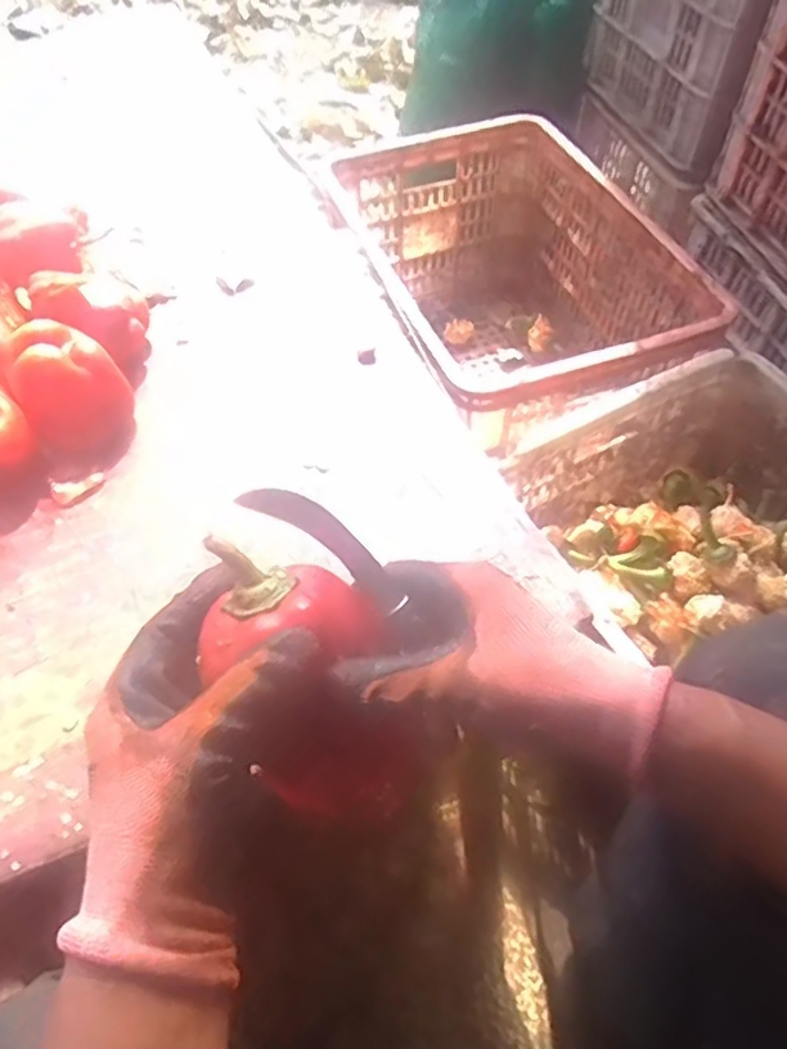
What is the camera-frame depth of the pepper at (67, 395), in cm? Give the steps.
Edge pixels: (27, 322), (107, 447)
Actual size across the view ≈ 12.0 cm
Apparent size = √((107 − 27)² + (447 − 322)²) = 148 px
Focal length ≈ 740 px
Distance = focal length × actual size ÷ apparent size = 740 × 12.0 ÷ 148 = 60.0 cm
